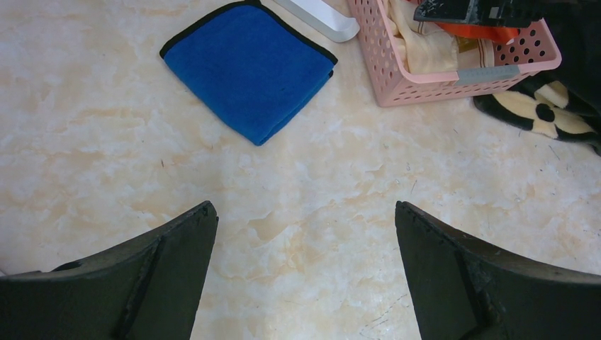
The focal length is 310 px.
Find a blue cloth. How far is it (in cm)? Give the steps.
Position in the image: (255, 70)
Edges: (203, 18), (300, 109)
Size in pixels = √((300 - 203)² + (109 - 18)²) = 133 px
Actual size ≈ 16.3 cm
Distance from the camera = focal length · actual size / size in pixels = 310 · 16.3 / 133 = 38.0 cm
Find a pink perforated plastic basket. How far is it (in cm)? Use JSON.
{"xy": [526, 53], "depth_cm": 38.8}
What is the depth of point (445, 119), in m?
0.410
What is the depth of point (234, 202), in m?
0.336
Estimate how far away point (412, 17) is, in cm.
37.8
